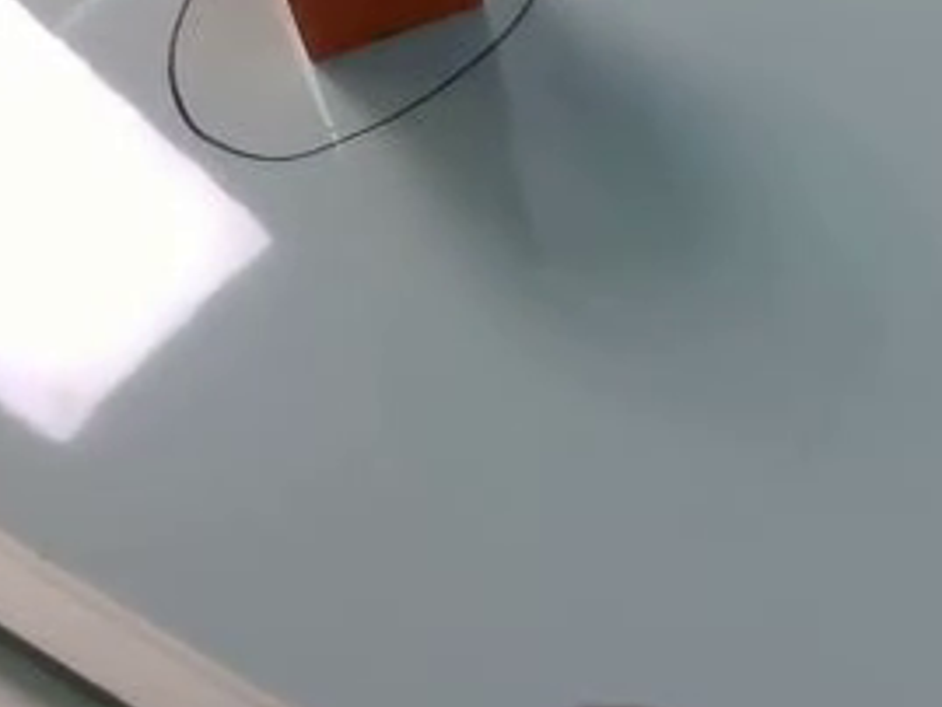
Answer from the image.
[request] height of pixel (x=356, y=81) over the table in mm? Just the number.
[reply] 0
